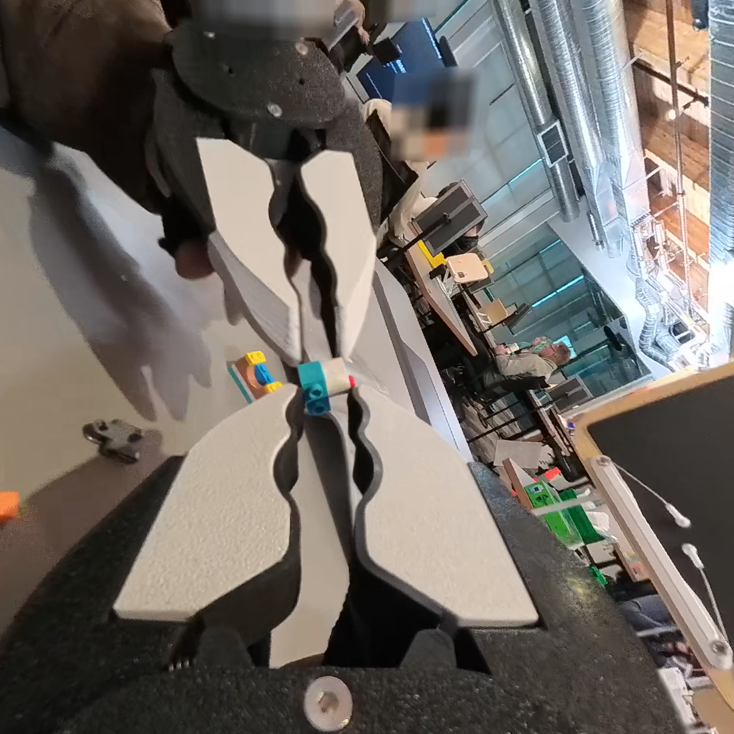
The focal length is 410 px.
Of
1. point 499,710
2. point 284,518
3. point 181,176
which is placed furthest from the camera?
point 181,176

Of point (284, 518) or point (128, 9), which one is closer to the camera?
point (284, 518)

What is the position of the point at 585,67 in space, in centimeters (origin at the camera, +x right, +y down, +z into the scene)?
(211.4, -290.7, 470.1)

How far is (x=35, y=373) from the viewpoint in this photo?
0.158 meters

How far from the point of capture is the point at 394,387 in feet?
1.781

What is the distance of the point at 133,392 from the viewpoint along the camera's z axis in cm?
19.3

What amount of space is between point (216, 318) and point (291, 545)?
0.246 meters

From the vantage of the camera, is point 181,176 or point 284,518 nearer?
point 284,518

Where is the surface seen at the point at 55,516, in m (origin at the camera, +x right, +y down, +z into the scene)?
(-0.113, 0.054, 0.133)

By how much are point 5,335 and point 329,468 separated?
0.693 feet

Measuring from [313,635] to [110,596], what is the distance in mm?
181

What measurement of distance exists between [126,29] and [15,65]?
0.056 m

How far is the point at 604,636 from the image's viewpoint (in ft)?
0.201

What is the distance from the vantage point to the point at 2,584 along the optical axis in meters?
0.110

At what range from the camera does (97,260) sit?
22.3 centimetres

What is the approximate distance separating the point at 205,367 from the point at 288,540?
20.1 cm

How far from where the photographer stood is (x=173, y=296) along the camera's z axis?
0.862 feet

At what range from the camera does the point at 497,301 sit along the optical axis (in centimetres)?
501.3

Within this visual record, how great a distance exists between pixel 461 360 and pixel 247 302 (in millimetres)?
4014

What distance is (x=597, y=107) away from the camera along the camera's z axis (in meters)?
4.974

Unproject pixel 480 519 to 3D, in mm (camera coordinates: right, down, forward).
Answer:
(22, 30, 80)

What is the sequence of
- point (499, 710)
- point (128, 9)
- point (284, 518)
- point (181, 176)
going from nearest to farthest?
point (499, 710), point (284, 518), point (181, 176), point (128, 9)
